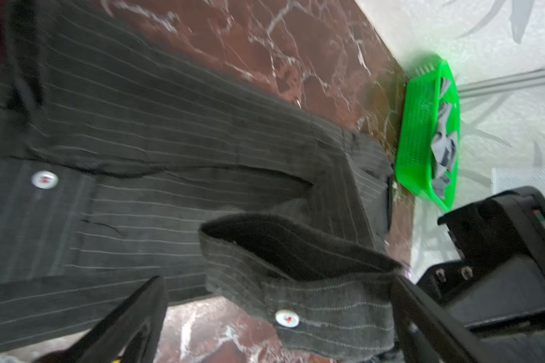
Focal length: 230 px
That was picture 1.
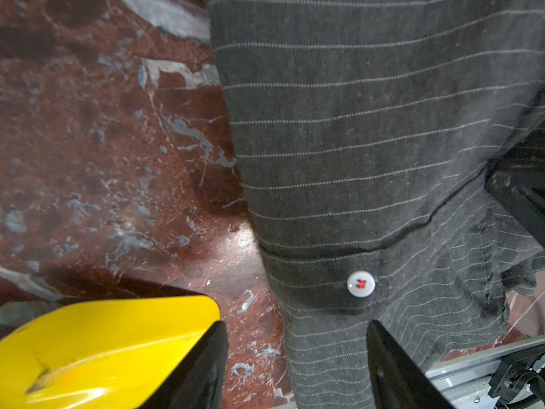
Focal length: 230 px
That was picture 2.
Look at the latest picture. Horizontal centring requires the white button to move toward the left.
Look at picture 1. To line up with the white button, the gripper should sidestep left.
